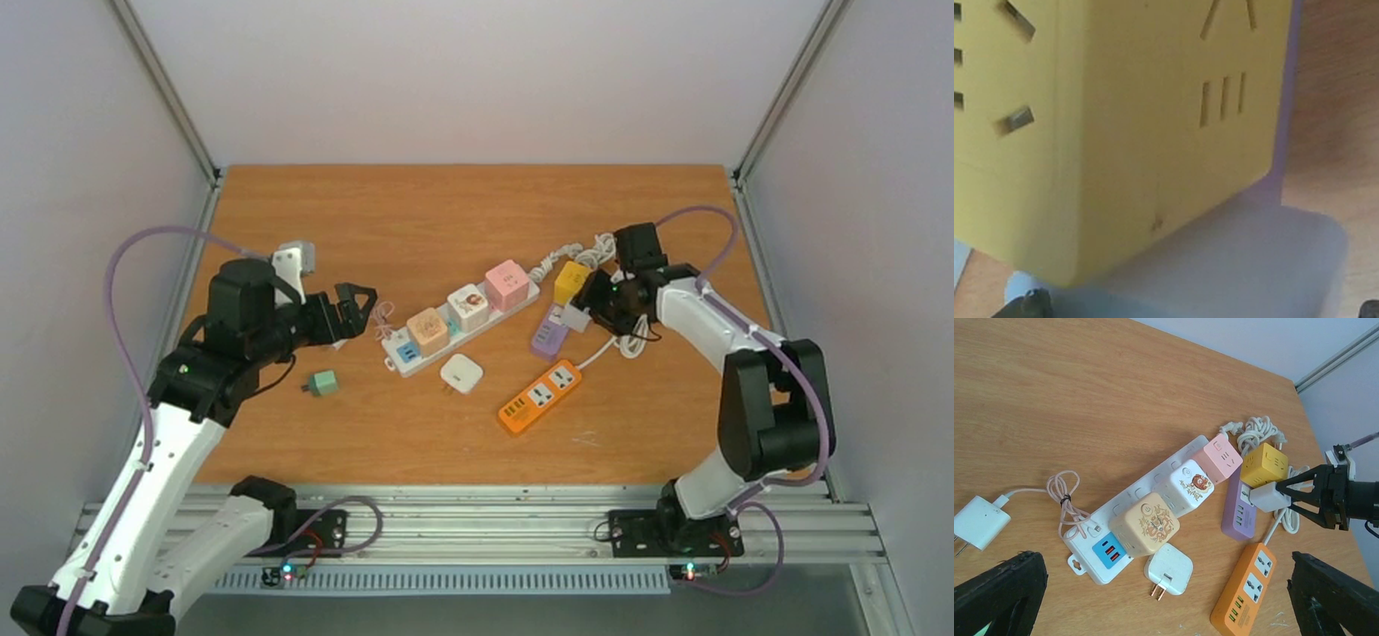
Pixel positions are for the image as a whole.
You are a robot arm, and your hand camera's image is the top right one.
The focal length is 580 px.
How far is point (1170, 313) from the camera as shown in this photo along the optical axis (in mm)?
86

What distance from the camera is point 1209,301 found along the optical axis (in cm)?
8.8

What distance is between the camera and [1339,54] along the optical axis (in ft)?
0.47

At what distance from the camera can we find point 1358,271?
0.16 m

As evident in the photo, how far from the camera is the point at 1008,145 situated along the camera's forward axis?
8.0 cm

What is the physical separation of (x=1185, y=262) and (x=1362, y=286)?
79 millimetres

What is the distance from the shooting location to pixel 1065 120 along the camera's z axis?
2.88 inches

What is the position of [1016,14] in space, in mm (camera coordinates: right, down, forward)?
(-19, -19, 76)

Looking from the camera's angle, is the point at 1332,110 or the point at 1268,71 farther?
the point at 1332,110

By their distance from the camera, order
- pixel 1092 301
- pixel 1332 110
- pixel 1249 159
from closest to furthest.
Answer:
pixel 1092 301
pixel 1249 159
pixel 1332 110

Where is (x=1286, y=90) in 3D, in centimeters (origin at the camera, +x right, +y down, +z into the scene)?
(3.2, -1.8, 15.1)

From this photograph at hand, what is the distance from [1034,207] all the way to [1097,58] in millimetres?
23

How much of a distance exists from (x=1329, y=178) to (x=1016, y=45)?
0.339 feet

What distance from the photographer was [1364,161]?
0.485ft

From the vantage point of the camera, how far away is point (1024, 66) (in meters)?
0.07

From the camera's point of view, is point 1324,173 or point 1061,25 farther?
point 1324,173

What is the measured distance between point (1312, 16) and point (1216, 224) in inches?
2.52
